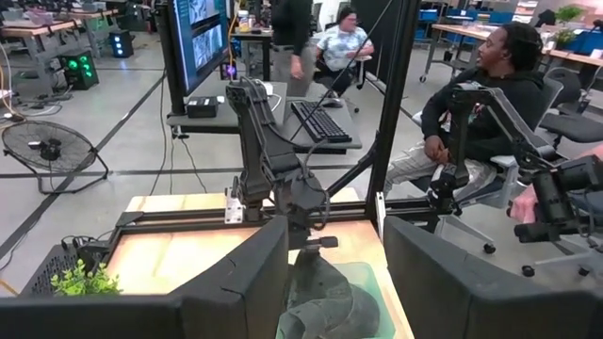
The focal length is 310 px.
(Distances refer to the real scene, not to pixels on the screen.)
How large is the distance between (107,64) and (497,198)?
21.367 ft

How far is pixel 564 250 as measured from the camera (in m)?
2.067

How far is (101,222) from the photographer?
2.065 meters

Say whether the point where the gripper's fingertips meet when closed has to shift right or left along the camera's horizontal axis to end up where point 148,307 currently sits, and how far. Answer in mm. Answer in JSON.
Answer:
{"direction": "left", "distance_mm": 28}

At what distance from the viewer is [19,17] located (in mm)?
3932

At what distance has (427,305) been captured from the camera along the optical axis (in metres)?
0.075

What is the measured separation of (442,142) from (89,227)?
7.621ft

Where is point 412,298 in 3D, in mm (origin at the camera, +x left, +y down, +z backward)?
(-30, 34, -83)

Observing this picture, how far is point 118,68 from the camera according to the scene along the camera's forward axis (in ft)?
18.036

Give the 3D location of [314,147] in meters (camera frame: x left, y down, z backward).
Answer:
(-0.039, -0.096, -1.167)

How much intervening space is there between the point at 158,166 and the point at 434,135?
2287mm

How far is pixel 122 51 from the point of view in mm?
5687

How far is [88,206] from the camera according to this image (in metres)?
2.203

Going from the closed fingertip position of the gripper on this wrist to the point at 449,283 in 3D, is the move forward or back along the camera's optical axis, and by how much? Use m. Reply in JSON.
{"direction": "back", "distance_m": 0.045}

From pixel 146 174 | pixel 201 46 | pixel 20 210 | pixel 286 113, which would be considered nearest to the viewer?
pixel 201 46

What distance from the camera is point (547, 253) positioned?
2069 millimetres

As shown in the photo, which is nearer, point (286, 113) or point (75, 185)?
point (286, 113)

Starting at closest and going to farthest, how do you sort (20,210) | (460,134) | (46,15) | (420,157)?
(460,134), (420,157), (20,210), (46,15)

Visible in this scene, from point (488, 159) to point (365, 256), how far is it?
3.798 ft

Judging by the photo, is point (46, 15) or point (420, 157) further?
point (46, 15)

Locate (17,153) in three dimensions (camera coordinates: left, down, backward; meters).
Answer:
(2.108, -0.136, -2.219)

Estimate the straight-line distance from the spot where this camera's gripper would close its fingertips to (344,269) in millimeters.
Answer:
692

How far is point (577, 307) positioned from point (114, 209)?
2581 mm

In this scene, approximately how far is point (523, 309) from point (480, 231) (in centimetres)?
255.6

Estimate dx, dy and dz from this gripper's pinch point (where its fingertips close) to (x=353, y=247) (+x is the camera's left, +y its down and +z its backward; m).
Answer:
(-0.130, 0.192, -0.750)

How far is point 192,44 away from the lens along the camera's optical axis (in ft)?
3.719
